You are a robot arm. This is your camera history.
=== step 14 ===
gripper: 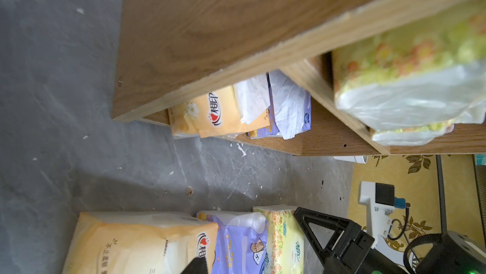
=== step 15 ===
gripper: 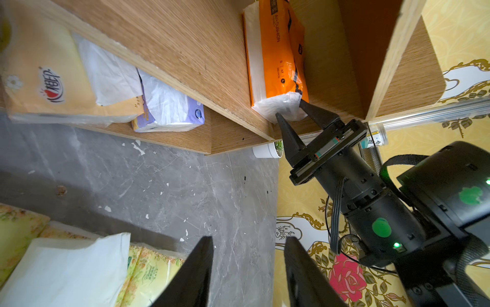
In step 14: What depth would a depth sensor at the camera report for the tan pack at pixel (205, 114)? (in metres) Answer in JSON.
{"answer_m": 0.159}

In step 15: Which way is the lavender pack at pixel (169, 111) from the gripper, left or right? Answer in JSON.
{"answer": "left"}

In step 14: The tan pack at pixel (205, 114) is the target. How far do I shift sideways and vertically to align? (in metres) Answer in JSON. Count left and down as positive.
{"left_m": 0.046, "down_m": -0.047}

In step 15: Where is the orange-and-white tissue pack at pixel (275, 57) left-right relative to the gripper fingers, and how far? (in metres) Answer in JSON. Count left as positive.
{"left_m": -0.040}

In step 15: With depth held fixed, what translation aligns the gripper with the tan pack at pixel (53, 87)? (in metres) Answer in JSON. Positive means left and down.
{"left_m": 0.166, "down_m": -0.066}

